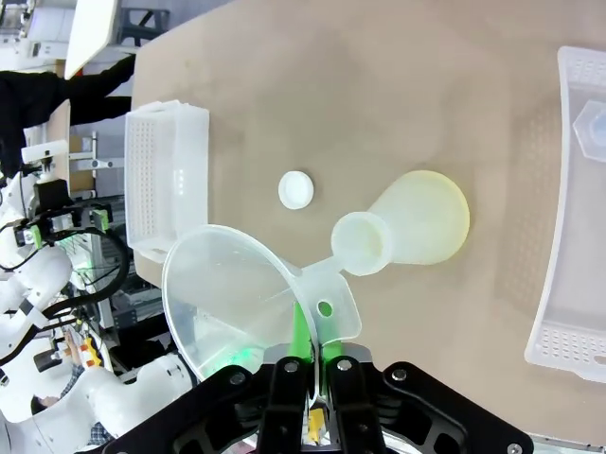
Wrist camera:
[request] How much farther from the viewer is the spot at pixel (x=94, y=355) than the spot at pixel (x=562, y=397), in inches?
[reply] 47.4 in farther.
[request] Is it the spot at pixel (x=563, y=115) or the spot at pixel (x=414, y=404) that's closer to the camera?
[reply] The spot at pixel (x=414, y=404) is nearer the lens.
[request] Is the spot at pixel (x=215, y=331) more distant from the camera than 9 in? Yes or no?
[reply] no
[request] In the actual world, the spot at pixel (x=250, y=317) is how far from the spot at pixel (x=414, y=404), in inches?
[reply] roughly 4.4 in
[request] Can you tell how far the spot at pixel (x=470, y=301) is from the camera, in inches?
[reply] The depth is 14.2 in.
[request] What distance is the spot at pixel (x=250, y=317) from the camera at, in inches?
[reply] 7.1 in or so.
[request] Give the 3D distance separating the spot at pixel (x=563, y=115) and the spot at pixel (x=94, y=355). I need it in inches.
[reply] Looks like 78.6 in.
